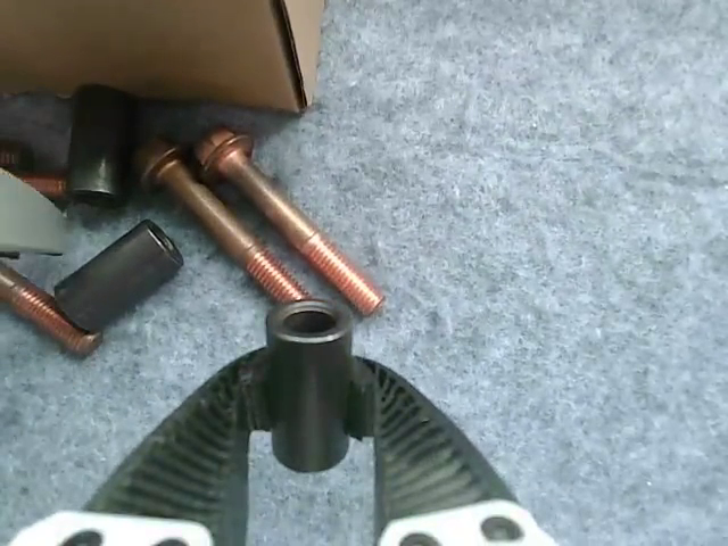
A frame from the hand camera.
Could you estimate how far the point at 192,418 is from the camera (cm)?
9.8 cm
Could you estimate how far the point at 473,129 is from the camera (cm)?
17.0 cm
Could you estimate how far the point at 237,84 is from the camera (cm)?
15.6 cm
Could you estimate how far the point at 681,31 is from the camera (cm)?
17.4 cm
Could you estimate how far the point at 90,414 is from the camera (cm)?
15.8 cm
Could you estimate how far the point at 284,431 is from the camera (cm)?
11.3 cm
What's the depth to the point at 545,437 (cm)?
15.5 cm
